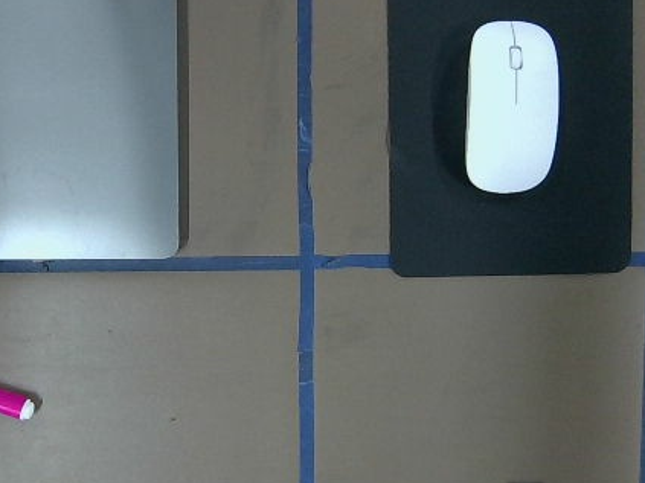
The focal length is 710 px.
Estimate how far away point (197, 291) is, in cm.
49.2
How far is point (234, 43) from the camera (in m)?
0.481
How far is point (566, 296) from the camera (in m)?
0.489
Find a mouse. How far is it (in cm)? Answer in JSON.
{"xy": [513, 64], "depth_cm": 45.6}
